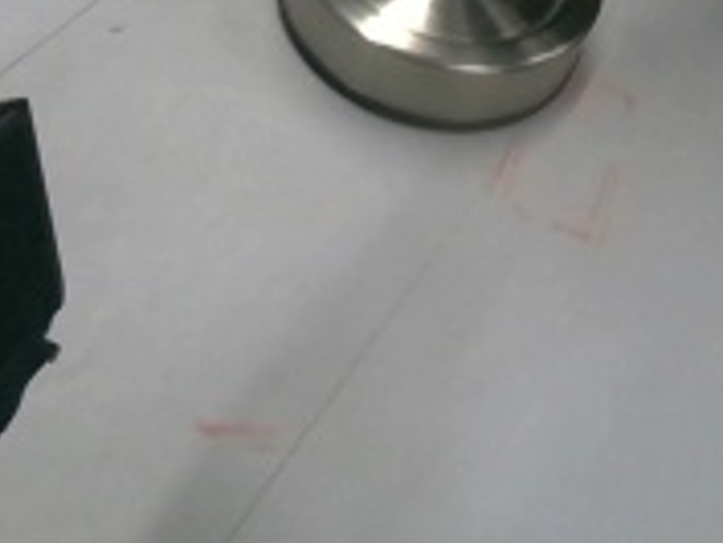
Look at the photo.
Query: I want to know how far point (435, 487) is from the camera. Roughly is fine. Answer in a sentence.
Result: Point (435, 487) has a depth from the camera of 156 mm.
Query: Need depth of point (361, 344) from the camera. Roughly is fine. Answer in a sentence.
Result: The scene depth at point (361, 344) is 166 mm.
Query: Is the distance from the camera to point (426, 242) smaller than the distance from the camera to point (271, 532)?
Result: No.
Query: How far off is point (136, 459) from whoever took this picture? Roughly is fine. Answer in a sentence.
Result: The distance from the camera to point (136, 459) comes out to 151 mm.
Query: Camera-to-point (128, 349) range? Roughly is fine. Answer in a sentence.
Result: In this image, the depth of point (128, 349) is roughly 159 mm.
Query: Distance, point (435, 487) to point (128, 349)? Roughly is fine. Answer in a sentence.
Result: Going straight from point (435, 487) to point (128, 349) covers 59 mm.
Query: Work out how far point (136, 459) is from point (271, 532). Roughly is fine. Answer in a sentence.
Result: The real-world distance between point (136, 459) and point (271, 532) is approximately 25 mm.
